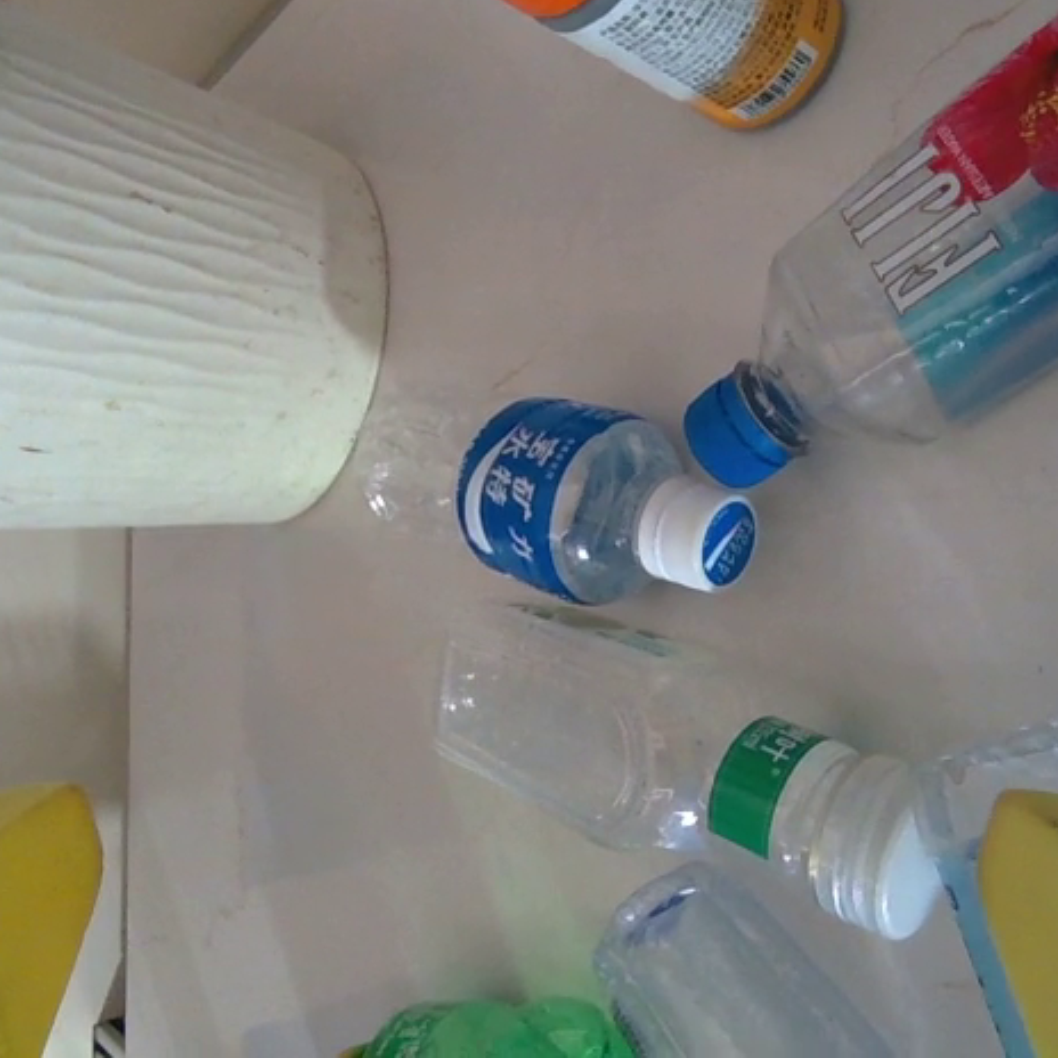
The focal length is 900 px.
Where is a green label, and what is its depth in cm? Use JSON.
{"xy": [751, 778], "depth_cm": 22.7}
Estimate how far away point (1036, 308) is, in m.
0.186
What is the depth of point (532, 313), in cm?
36.8
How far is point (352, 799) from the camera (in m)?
0.450
